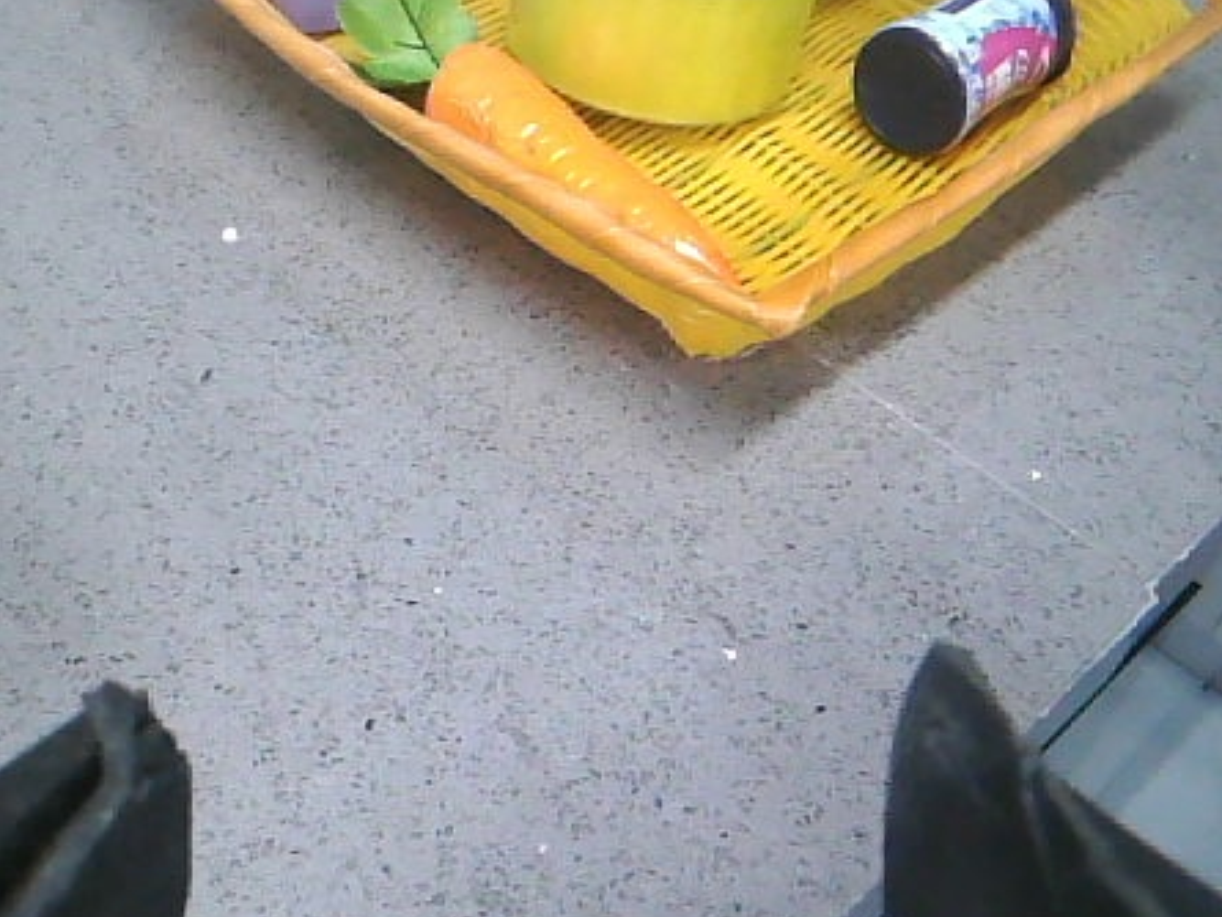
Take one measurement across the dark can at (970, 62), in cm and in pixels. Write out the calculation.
True span ≈ 4.1 cm
Opposite edges: (935, 7), (999, 106)
Span in the image = √((999 - 935)² + (106 - 7)²) = 118 px
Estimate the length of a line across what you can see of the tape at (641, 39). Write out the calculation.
True span ≈ 10.6 cm
Opposite edges: (511, 1), (803, 32)
Span in the image = √((803 - 511)² + (32 - 1)²) = 294 px
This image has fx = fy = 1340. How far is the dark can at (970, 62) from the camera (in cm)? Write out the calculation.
Distance from the camera = focal length · true span / span in the image = 1340 · 4.1 / 118 = 46.6 cm
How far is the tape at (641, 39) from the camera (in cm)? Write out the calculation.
Distance from the camera = focal length · true span / span in the image = 1340 · 10.6 / 294 = 48.3 cm
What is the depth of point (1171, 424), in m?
0.422
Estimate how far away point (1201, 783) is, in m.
1.304
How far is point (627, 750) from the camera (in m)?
0.336
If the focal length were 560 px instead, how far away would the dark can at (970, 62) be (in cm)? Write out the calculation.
Distance from the camera = focal length · true span / span in the image = 560 · 4.1 / 118 = 19.5 cm
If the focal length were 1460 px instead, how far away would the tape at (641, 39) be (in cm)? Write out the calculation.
Distance from the camera = focal length · true span / span in the image = 1460 · 10.6 / 294 = 52.6 cm
